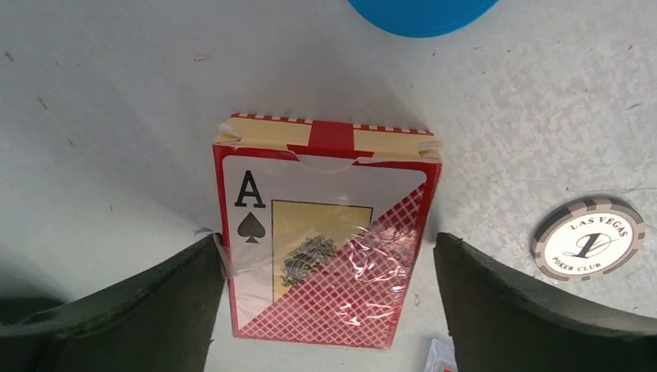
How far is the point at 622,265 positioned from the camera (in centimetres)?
15.6

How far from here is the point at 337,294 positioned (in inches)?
5.57

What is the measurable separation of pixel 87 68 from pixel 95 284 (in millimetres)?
102

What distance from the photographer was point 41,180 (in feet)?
0.474

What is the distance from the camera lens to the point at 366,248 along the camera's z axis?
129 mm

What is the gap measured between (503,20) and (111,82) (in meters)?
0.118

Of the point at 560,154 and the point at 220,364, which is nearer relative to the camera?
the point at 560,154

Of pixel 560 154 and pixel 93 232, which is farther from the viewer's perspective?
pixel 93 232

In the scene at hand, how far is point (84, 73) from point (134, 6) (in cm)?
2.8

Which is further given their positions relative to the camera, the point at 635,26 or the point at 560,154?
the point at 560,154

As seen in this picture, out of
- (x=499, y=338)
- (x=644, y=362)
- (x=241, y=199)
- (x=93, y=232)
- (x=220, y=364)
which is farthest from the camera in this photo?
(x=220, y=364)

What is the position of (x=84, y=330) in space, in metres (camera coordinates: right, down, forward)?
(-0.041, 0.024, 0.065)

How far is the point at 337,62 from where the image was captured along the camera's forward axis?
0.381 ft

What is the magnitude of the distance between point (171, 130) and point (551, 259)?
0.150 m

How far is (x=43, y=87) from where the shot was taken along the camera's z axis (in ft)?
0.409

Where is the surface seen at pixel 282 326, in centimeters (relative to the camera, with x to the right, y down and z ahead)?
(-1.8, 5.6, 15.3)

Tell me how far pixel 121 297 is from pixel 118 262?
92mm

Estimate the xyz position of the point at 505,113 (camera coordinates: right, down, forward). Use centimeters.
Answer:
(5.6, -2.3, 12.3)

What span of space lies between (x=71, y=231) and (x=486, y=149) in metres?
0.161

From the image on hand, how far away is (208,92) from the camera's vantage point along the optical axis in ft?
0.403

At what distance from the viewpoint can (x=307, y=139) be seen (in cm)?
11.3

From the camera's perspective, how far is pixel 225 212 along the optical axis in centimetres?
12.3

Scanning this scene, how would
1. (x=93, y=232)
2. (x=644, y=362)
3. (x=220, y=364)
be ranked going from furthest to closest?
(x=220, y=364) > (x=93, y=232) > (x=644, y=362)
